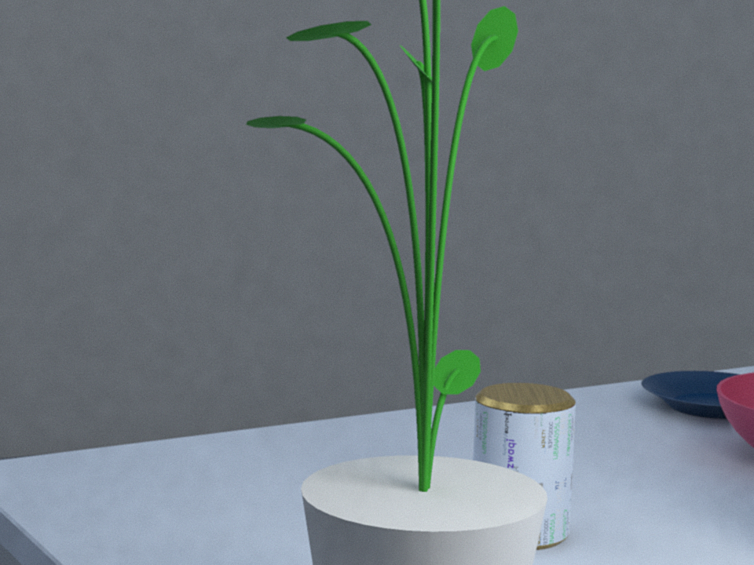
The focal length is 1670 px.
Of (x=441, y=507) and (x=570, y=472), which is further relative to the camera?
(x=570, y=472)

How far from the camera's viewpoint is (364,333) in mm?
4502

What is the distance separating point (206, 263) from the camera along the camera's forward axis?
428.8cm

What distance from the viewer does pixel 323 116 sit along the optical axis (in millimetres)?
4342

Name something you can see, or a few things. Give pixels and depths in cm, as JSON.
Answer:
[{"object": "plate", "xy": [689, 391], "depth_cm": 168.6}]

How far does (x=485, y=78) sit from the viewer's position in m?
4.508

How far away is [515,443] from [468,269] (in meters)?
3.392

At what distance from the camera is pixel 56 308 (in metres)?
4.154

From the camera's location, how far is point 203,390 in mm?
4347

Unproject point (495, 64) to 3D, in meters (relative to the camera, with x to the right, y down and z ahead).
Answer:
(0.070, -0.129, 0.990)

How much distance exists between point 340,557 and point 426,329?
0.436 feet

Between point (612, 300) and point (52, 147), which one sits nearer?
point (52, 147)

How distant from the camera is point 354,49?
4.343 meters

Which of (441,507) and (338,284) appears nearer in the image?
(441,507)

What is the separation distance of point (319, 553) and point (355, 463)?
0.086 m

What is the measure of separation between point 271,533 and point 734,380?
1.645ft

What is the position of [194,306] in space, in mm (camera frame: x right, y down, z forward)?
(-468, 61, 4296)

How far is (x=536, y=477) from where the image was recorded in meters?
1.212
